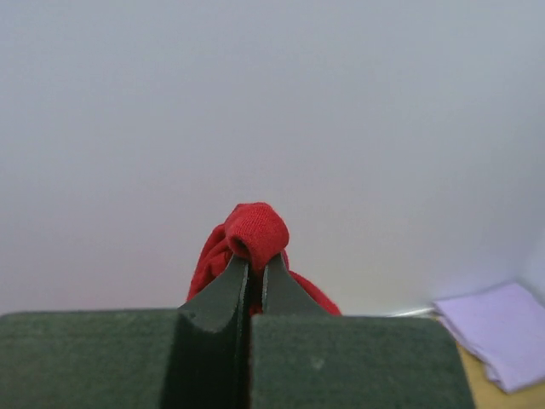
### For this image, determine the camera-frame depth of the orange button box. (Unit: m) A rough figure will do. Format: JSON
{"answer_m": null}

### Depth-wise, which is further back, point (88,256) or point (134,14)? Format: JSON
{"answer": "point (88,256)"}

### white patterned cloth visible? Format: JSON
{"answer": false}

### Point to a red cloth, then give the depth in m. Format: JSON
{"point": [255, 226], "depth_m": 0.12}

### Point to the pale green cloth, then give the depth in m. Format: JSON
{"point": null, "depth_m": null}

